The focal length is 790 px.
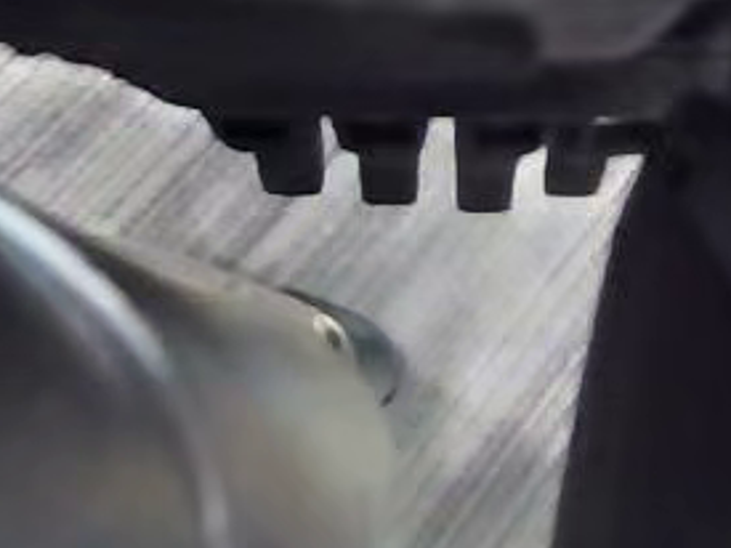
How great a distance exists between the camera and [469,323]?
1.963 feet

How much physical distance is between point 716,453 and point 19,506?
0.253 feet

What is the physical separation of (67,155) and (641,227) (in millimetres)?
581

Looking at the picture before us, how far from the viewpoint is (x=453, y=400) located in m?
0.597

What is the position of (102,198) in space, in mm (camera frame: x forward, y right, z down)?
(590, -182, -52)

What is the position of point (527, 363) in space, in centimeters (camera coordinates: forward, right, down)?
(60.1, 12.4, 7.0)

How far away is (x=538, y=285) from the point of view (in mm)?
602

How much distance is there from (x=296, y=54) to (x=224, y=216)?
53.2 cm

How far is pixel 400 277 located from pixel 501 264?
3.04 inches

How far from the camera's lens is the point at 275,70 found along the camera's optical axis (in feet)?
0.236

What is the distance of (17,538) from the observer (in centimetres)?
9.6

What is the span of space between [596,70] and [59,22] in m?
0.043

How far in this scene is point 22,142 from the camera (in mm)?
589

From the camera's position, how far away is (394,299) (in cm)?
59.6

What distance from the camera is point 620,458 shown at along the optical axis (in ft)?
0.199

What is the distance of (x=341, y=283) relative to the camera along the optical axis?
59.4cm

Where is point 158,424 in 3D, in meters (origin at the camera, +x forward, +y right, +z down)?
(0.139, -0.033, 0.025)
